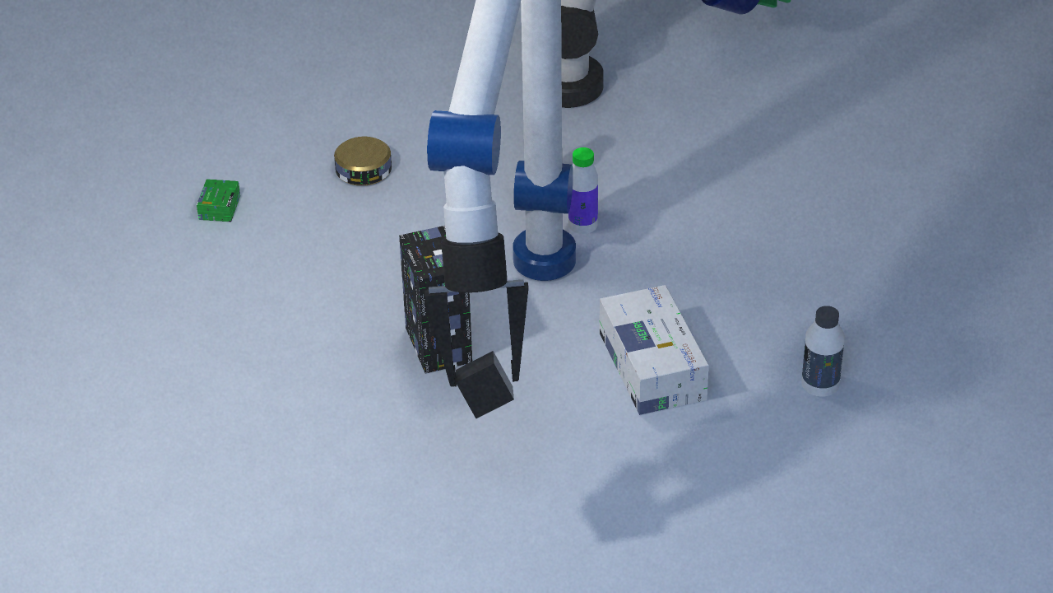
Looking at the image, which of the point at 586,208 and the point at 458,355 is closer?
the point at 458,355

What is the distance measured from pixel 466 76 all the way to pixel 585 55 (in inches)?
34.98

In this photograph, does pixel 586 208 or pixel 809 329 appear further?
pixel 586 208

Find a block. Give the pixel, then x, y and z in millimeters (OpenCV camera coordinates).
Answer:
(484, 385), at (-49, 103, 2489)

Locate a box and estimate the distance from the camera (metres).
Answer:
(653, 349), 2.809 metres

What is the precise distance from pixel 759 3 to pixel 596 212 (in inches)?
18.23

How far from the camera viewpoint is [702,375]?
279.5 centimetres

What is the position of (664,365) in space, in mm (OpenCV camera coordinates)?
(180, 90, 2786)

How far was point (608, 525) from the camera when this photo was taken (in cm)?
266.0

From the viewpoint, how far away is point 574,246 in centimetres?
302.3

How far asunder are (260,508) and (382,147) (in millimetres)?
719

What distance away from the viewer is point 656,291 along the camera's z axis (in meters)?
2.90

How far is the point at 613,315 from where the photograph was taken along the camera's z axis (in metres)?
2.86

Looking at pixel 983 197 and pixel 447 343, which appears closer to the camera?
pixel 447 343

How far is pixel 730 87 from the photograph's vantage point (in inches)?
132.56

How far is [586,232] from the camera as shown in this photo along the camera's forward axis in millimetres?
3095

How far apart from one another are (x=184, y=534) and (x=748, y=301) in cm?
85.4

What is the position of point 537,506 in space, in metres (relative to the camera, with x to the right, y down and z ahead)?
(0.014, 0.264, 2.686)

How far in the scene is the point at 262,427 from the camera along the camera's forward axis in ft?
9.19
